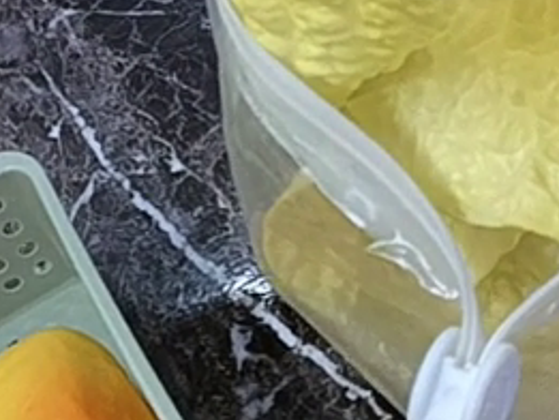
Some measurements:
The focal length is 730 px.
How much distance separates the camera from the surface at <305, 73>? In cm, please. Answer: 10.6
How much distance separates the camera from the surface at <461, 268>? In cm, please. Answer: 9.1
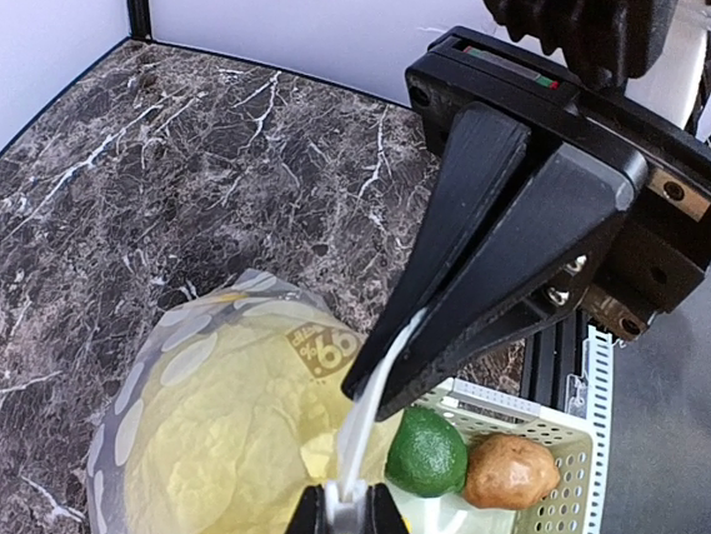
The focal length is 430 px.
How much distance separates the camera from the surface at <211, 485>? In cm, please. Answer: 10.0
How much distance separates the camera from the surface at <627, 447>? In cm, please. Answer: 38.7
